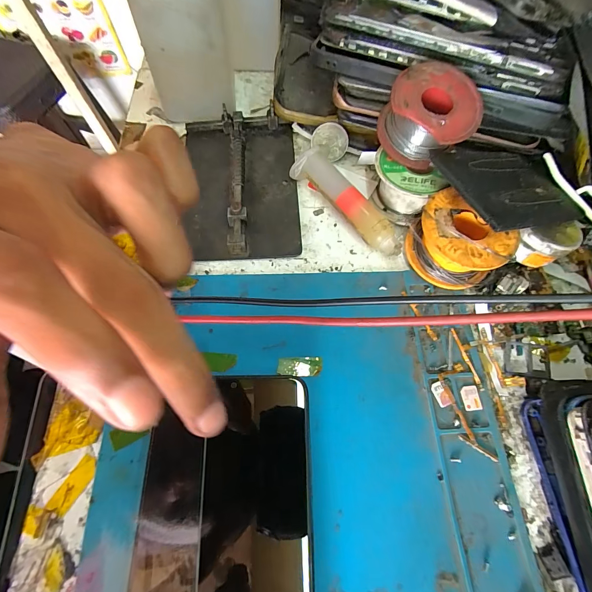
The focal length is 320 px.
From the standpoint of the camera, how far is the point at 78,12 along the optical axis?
107.4 cm

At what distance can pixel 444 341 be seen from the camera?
0.181m

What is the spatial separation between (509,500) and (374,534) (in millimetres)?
67

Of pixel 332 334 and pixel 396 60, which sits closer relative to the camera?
pixel 332 334

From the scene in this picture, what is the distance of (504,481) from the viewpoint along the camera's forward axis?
15.5cm

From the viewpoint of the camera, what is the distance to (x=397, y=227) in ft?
0.704

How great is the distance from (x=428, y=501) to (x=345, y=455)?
43mm

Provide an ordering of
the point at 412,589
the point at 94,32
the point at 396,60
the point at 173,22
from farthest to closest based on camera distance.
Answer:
1. the point at 94,32
2. the point at 396,60
3. the point at 173,22
4. the point at 412,589

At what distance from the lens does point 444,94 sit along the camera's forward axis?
17.9 cm

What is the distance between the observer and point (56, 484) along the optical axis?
15.0 centimetres

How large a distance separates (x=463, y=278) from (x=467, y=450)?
0.094 meters

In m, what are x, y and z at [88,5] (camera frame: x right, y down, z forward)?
(-0.690, -0.964, 1.060)

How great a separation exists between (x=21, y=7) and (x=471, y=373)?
157.2 centimetres

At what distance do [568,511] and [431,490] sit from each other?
0.209ft

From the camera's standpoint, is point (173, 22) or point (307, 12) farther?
point (307, 12)

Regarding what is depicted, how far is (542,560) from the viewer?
0.143 meters

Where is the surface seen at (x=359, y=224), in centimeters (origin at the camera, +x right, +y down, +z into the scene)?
(4.0, -4.5, 20.0)

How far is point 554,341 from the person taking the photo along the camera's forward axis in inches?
7.26

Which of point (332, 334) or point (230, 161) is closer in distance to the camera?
point (332, 334)

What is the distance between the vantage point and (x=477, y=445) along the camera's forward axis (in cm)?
16.1

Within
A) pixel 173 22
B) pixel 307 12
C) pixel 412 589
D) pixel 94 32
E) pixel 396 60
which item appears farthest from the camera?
pixel 94 32

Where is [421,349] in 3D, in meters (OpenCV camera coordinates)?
(0.071, 0.030, 0.180)

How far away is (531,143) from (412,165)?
0.085m
